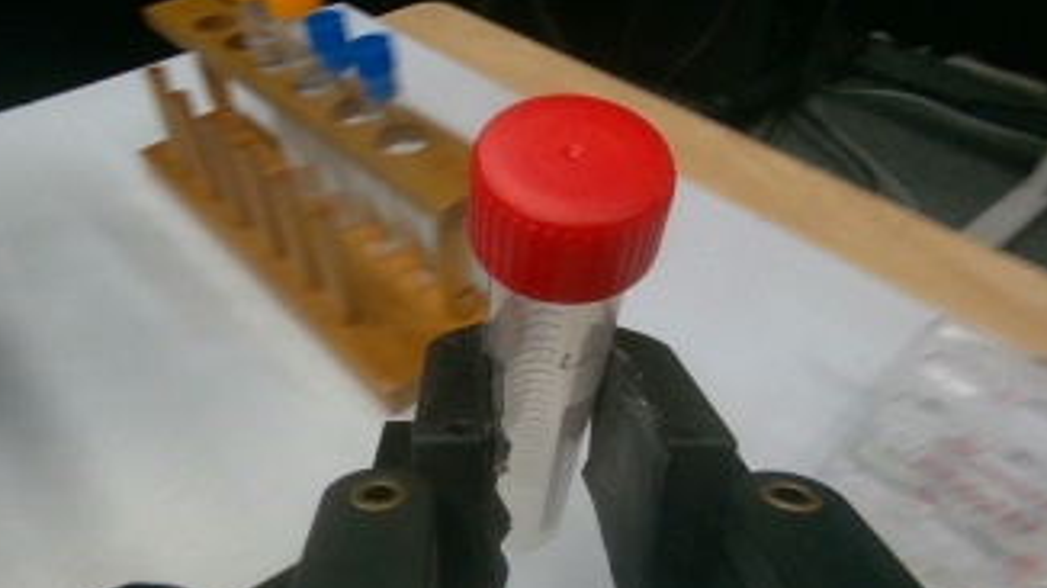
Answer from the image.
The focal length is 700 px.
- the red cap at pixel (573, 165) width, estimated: 2 centimetres
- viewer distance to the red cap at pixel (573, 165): 6 centimetres
